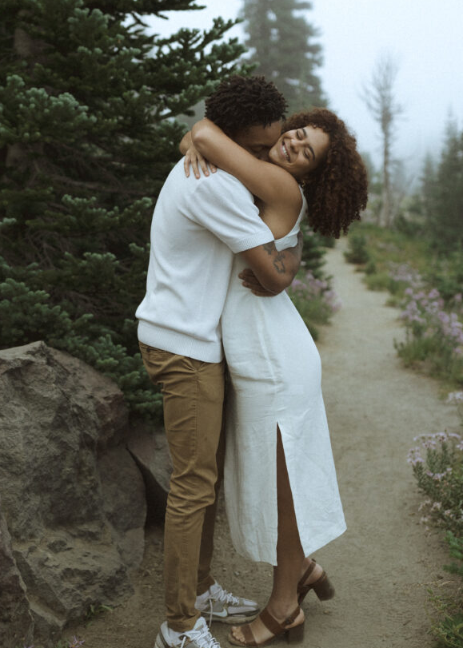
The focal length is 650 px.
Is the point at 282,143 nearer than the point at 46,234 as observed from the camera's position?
Yes

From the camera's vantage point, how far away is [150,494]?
12.2 ft

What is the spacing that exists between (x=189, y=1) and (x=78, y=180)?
1290 mm

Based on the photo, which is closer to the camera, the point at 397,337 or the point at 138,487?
the point at 138,487

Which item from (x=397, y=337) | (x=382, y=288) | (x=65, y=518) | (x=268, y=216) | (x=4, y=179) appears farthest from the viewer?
(x=382, y=288)

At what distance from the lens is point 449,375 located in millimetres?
6609

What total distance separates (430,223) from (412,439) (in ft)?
76.3

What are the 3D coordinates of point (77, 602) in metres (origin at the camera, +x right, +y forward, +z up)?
(-0.68, 2.89, -1.24)

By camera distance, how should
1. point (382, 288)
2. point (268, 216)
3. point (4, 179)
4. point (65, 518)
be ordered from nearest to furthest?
point (268, 216), point (65, 518), point (4, 179), point (382, 288)

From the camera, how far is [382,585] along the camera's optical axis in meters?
3.37

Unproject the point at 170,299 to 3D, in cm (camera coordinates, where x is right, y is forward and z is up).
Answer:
(-23, 251, 10)

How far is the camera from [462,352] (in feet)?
25.7

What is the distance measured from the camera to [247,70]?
3982 millimetres

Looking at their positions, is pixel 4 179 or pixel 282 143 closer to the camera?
pixel 282 143

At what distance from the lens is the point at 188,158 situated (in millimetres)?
2431

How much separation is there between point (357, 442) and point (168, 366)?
3.17 meters

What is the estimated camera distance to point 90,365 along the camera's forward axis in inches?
137

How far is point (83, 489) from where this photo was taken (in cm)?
316

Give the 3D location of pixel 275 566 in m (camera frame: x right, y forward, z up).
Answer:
(0.19, 2.78, -1.05)

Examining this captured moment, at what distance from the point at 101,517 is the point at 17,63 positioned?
8.22ft

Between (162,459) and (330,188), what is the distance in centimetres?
190

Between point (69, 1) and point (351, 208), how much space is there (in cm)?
189

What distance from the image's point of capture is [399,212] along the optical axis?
99.2 ft
